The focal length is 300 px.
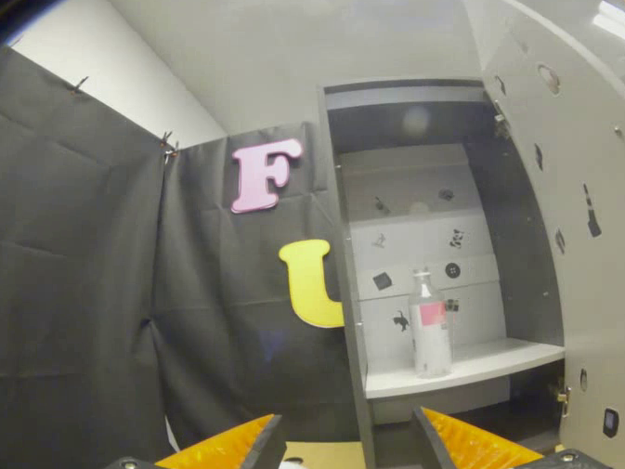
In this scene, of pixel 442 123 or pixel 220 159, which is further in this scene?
pixel 220 159

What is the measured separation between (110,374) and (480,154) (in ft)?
4.187

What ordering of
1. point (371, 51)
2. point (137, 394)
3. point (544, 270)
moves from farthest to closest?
point (371, 51)
point (137, 394)
point (544, 270)

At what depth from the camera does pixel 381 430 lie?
52.8cm

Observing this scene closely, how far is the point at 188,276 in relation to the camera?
3.270 feet

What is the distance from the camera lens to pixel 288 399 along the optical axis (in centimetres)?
81.4

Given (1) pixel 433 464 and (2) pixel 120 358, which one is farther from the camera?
(2) pixel 120 358

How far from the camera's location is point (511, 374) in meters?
0.521

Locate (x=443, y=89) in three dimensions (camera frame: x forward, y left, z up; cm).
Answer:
(53.1, -26.8, 36.8)

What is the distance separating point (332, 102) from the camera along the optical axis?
57.1 cm

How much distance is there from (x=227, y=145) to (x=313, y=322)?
929 mm

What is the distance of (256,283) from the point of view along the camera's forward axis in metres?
0.956

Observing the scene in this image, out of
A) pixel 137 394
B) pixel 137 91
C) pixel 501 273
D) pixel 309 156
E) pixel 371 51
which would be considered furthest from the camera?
pixel 371 51

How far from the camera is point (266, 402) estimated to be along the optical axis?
822 mm

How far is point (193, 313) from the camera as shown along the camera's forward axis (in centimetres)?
94.2

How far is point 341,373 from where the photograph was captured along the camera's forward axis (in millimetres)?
804

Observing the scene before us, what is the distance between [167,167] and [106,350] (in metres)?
0.933

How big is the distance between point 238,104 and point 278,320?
2.502 m

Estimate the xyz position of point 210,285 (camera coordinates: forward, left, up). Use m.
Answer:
(0.977, 0.358, -0.192)

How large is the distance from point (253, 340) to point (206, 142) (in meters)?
1.006

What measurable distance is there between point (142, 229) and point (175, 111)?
60.31 inches

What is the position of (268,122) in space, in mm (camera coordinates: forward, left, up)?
(2878, 474, 1329)

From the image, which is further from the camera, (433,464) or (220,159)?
(220,159)
